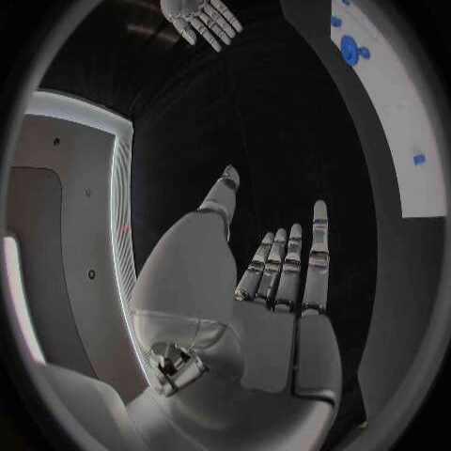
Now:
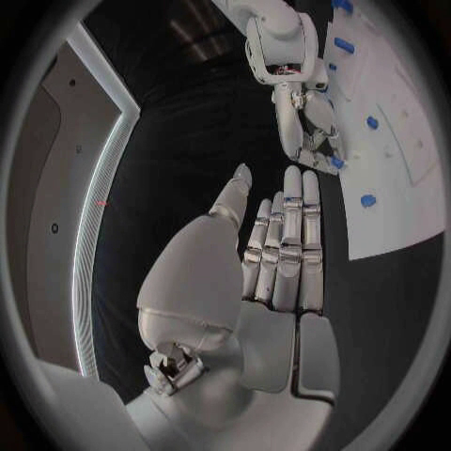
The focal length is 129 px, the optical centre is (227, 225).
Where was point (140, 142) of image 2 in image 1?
[143, 152]
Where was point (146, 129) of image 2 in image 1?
[144, 136]
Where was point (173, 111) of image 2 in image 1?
[164, 105]
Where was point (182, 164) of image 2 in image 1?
[193, 154]
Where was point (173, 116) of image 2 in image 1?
[166, 111]
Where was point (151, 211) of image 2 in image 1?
[177, 214]
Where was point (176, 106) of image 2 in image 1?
[165, 99]
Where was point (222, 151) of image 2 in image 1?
[230, 122]
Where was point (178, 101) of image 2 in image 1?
[166, 92]
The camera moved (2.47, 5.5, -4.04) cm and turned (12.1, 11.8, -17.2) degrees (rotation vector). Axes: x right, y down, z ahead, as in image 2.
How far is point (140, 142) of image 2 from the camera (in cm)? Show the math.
Match in image 1: (143, 152)
Lens distortion: too large to triangulate
Estimated depth ≈ 103.6 cm
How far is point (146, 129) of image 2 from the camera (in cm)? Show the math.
Match in image 1: (144, 136)
Lens distortion: too large to triangulate
Estimated depth ≈ 107.6 cm
